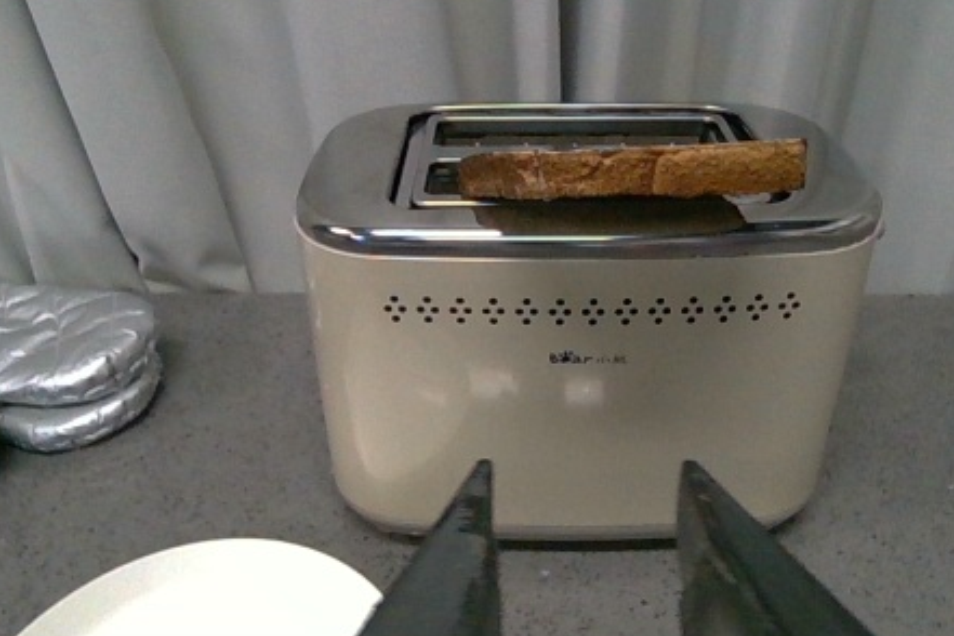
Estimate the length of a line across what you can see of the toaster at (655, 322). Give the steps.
Real span ≈ 23.2 cm
Edge pixels: (312, 322), (853, 322)
Span in the image = 853 − 312 = 541 px
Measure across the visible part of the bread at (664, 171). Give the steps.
Real span ≈ 11.9 cm
Edge pixels: (459, 179), (805, 166)
Span in the image = √((805 − 459)² + (179 − 166)²) = 346 px
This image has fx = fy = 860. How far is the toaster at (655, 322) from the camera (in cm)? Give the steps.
Distance from the camera = focal length × real span ÷ span in the image = 860 × 23.2 ÷ 541 = 36.9 cm
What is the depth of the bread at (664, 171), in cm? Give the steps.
Distance from the camera = focal length × real span ÷ span in the image = 860 × 11.9 ÷ 346 = 29.6 cm
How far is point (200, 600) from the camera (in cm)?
39.9
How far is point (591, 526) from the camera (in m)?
0.41
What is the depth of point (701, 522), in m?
0.09
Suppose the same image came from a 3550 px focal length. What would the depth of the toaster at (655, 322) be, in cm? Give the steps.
Distance from the camera = focal length × real span ÷ span in the image = 3550 × 23.2 ÷ 541 = 152.2 cm
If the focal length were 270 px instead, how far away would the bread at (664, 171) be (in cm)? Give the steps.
Distance from the camera = focal length × real span ÷ span in the image = 270 × 11.9 ÷ 346 = 9.3 cm
